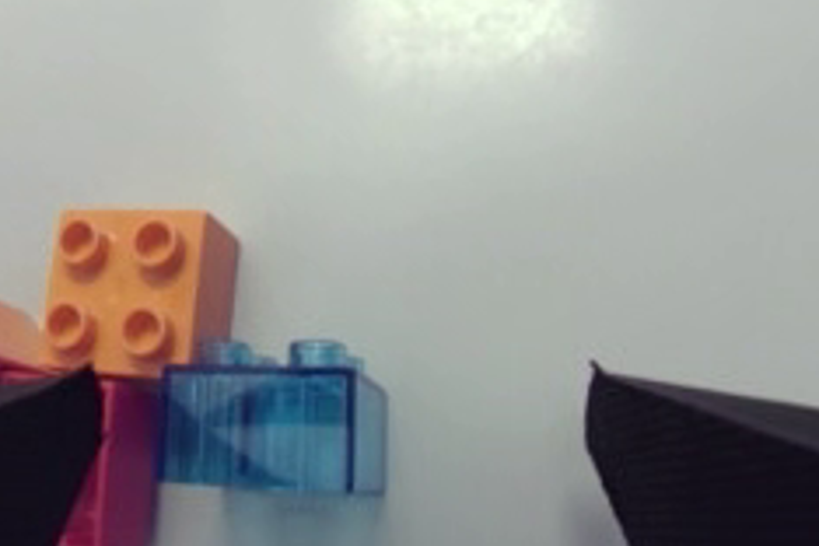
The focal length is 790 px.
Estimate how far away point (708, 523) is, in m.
0.07
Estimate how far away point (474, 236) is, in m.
0.15
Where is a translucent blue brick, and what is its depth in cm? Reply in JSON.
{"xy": [278, 425], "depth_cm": 11.7}
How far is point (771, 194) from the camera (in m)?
0.14
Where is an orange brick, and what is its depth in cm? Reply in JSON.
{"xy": [145, 260], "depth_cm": 13.8}
